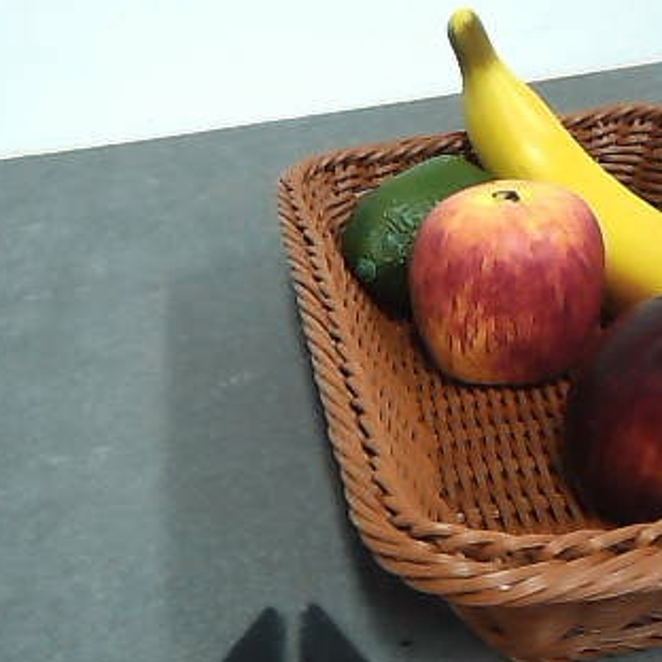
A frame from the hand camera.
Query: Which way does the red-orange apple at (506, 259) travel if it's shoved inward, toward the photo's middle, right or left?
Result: Left.
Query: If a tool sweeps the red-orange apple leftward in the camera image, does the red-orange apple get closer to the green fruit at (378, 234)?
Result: Yes.
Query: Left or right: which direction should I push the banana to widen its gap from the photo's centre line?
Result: Right.
